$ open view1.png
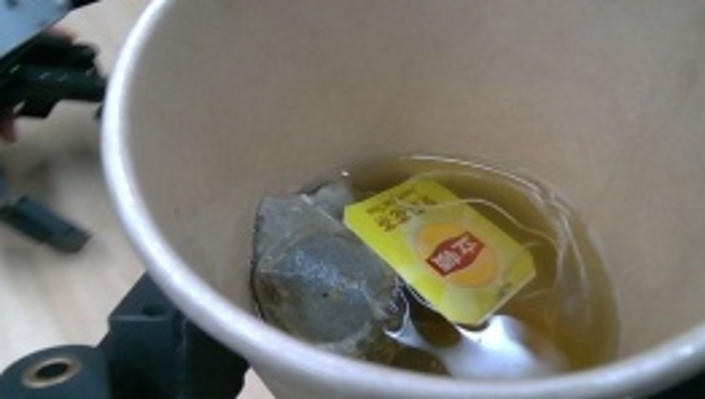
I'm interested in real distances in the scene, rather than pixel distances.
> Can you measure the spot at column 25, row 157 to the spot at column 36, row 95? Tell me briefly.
Around 6.8cm, point to point.
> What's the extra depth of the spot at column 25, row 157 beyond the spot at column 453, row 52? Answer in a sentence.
I'd say 27.8cm.
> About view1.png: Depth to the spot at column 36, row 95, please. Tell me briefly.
34.2cm or so.
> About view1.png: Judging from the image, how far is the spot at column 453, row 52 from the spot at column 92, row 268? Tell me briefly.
Approximately 27.2cm.
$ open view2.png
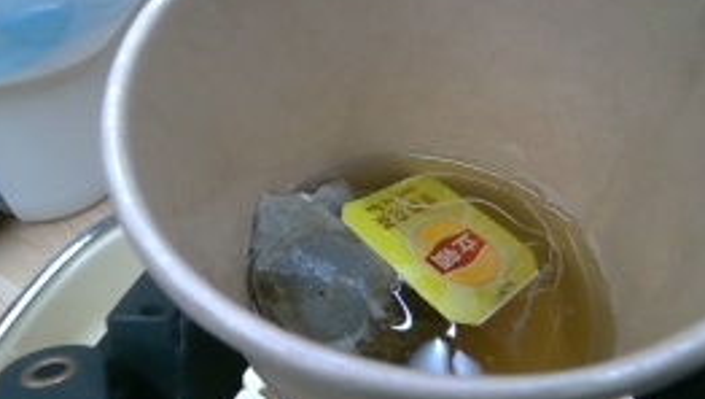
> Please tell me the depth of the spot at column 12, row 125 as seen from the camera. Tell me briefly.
29.6cm, roughly.
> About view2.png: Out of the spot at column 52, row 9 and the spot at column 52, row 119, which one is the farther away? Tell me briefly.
Probably the spot at column 52, row 119.
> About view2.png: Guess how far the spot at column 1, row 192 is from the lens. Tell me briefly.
32.9cm, roughly.
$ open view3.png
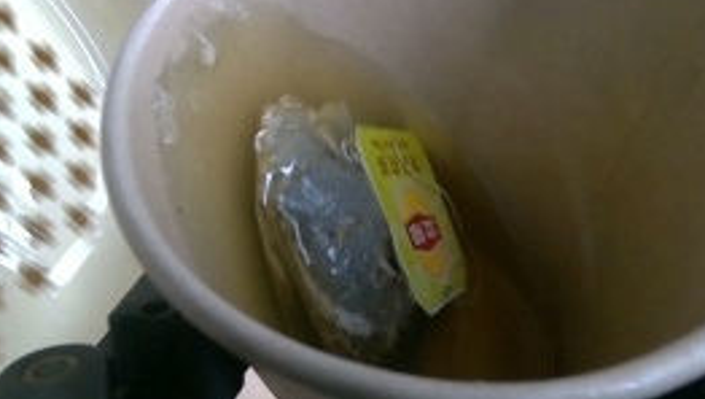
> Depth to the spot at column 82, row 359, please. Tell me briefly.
7.0cm or so.
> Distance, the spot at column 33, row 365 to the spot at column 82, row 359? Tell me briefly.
approx 0.5cm
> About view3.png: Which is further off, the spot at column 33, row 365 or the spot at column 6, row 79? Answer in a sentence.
The spot at column 6, row 79 is more distant.
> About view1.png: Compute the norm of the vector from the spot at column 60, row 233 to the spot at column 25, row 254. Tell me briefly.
~3.5cm
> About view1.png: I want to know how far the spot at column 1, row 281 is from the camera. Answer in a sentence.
That's 31.9cm.
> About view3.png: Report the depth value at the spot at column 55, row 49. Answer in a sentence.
I'd estimate 26.1cm.
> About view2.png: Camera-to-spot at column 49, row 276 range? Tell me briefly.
32.3cm, roughly.
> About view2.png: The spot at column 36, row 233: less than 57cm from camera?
Yep.
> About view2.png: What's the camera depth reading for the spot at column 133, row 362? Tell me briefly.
7.2cm or so.
